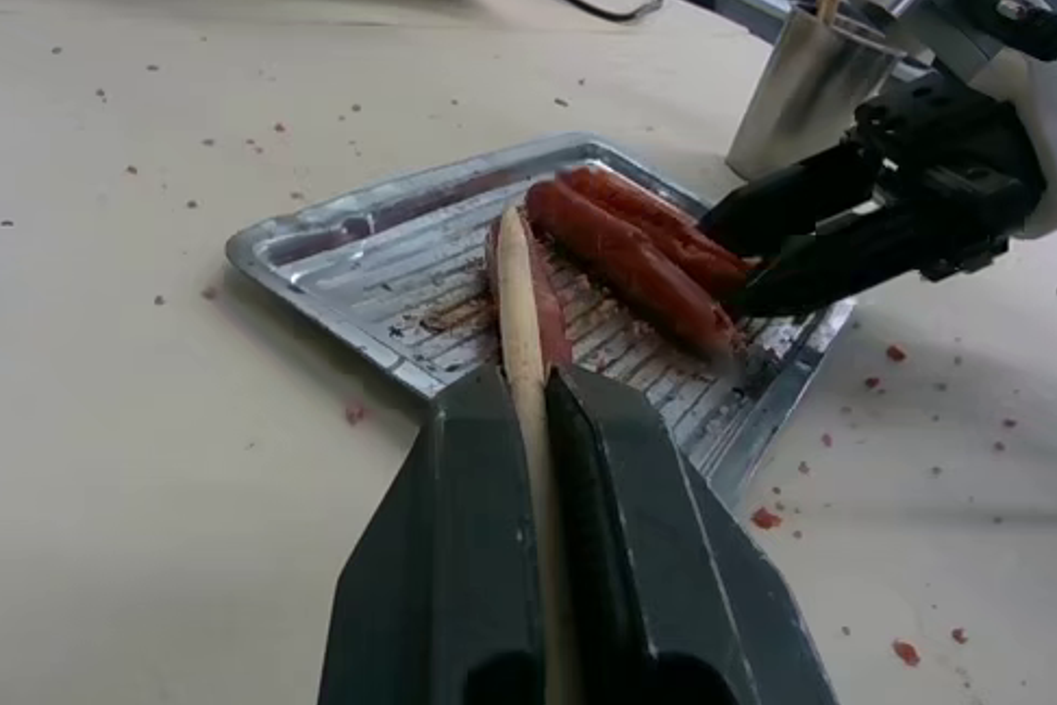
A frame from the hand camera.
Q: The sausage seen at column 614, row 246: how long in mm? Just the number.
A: 84
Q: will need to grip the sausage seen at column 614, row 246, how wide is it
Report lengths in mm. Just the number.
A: 18
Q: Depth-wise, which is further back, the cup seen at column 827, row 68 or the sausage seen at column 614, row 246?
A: cup
